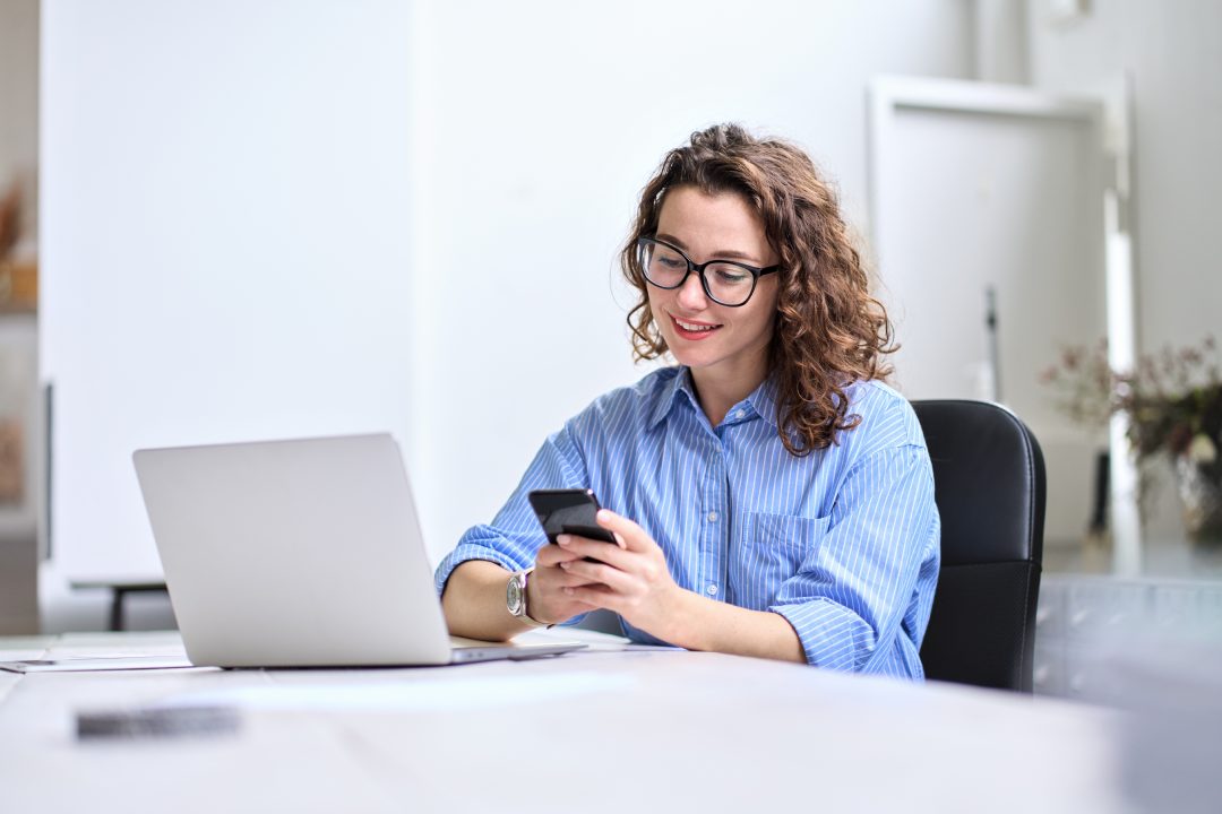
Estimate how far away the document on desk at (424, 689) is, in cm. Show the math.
Opposite edges: (169, 704), (627, 686)
True span ~ 33.1 cm
Apparent span = sqrt((627 - 169)**2 + (704 - 686)**2) = 458 px
Focal length ~ 1250 px
Depth = focal length * true span / apparent span = 1250 * 33.1 / 458 = 90.3 cm
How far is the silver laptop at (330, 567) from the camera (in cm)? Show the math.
Opposite edges: (133, 457), (580, 645)
True span ~ 42.6 cm
Apparent span = sqrt((580 - 133)**2 + (645 - 457)**2) = 485 px
Depth = focal length * true span / apparent span = 1250 * 42.6 / 485 = 109.8 cm
